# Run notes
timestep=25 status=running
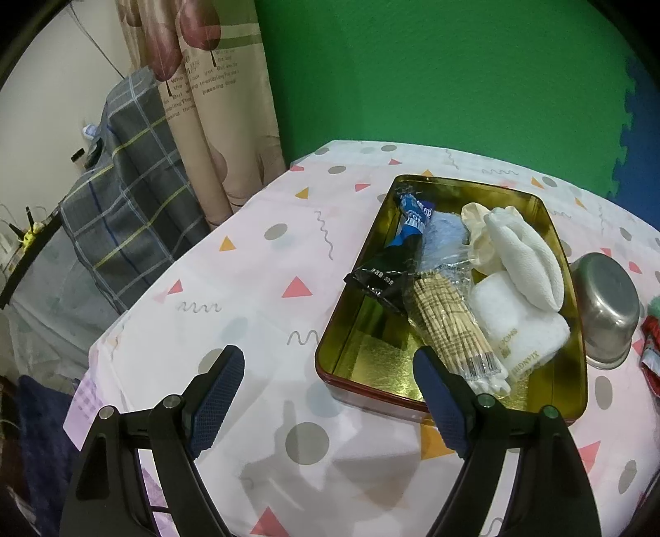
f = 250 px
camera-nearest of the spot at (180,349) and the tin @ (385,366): the tin @ (385,366)
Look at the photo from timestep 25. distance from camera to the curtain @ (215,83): 29.6 cm
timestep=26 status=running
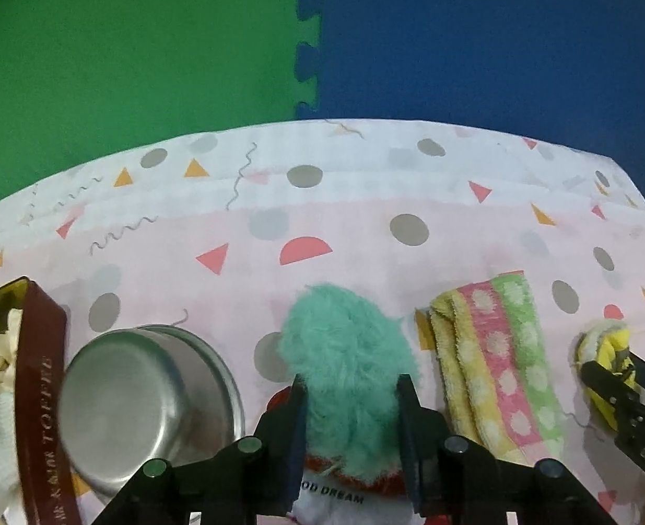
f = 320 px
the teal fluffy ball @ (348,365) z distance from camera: 11.0 cm
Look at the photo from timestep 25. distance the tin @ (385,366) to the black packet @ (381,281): 6.3 cm
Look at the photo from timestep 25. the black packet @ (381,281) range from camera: 16.4 cm
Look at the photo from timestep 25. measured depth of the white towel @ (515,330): 13.4 cm
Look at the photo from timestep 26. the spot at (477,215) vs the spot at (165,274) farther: the spot at (477,215)
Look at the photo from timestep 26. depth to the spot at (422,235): 24.3 cm
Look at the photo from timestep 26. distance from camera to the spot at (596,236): 26.0 cm
